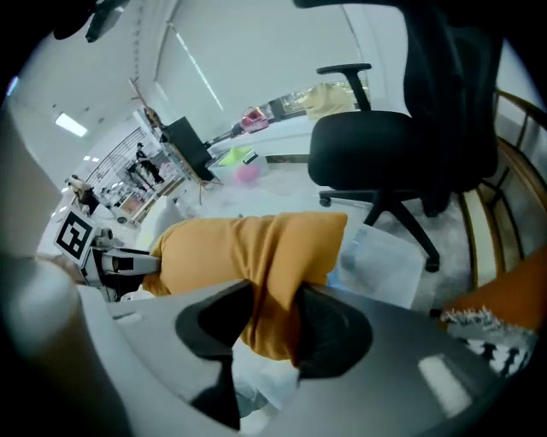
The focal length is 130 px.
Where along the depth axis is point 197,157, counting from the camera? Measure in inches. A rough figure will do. About 58 inches.
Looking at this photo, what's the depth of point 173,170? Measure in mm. About 2541 millimetres.
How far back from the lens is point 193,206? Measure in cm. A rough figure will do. About 147 centimetres.
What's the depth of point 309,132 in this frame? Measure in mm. About 859 millimetres.
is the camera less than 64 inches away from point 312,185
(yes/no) Yes.
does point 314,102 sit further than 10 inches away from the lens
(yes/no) Yes.
